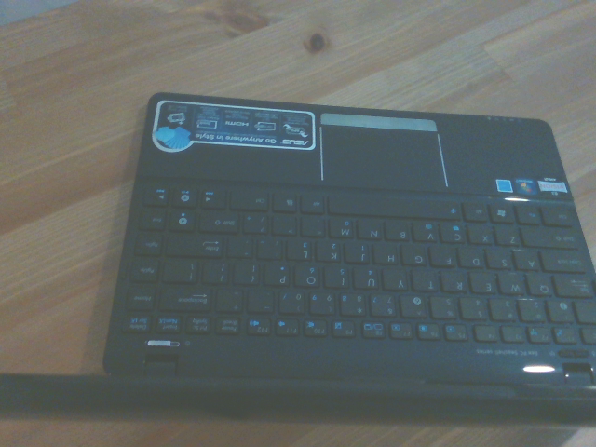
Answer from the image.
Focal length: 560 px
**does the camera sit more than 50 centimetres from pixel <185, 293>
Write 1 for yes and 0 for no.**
0

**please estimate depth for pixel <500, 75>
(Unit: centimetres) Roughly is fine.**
The depth is 45 centimetres.

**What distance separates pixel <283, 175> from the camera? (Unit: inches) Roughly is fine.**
Looks like 14 inches.

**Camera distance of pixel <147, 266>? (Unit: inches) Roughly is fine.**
About 13 inches from the camera.

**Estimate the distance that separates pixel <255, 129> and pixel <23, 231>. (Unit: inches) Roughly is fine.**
6 inches or so.

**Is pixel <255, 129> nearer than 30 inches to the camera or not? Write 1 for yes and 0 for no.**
1

